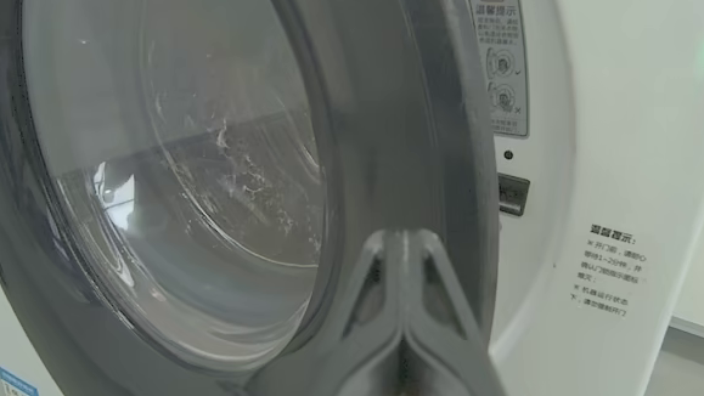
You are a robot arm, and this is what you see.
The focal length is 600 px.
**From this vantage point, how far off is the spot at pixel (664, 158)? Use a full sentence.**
The distance from the camera to the spot at pixel (664, 158) is 23.8 centimetres.

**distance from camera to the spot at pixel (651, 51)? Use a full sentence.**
The spot at pixel (651, 51) lies at roughly 22.7 centimetres from the camera.

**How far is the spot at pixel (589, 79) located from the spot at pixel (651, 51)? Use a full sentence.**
The spot at pixel (589, 79) and the spot at pixel (651, 51) sit about 2.5 centimetres from each other.

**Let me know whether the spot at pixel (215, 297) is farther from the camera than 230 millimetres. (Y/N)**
Y

